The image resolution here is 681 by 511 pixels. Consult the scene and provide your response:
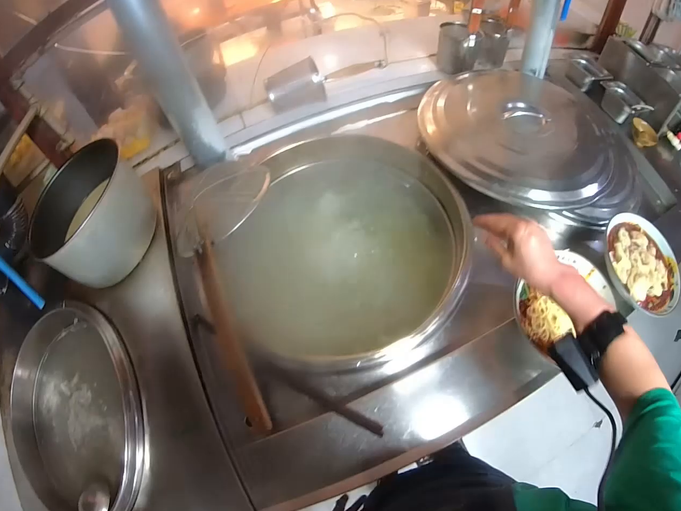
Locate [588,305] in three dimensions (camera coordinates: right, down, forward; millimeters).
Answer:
(273, 48, 287)

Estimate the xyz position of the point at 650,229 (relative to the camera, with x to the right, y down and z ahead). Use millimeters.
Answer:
(670, -85, 486)

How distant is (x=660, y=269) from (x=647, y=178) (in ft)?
1.377

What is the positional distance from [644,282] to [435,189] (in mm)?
490

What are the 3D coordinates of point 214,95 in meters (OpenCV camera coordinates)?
(-0.389, -0.497, 0.883)

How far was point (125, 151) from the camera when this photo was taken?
0.815 meters

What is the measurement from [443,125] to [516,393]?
58.1cm

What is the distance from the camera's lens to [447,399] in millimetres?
464

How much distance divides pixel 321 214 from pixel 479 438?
1.075 metres

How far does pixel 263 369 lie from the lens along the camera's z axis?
1.793ft

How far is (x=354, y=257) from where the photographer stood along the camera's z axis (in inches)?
29.80

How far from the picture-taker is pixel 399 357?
543 mm

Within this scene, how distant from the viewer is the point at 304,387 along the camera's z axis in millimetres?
526

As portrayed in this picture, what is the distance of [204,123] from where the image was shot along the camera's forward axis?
2.056 ft

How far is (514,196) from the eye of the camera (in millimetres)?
567

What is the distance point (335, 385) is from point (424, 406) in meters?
0.154

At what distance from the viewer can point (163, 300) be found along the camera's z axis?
57.4 cm
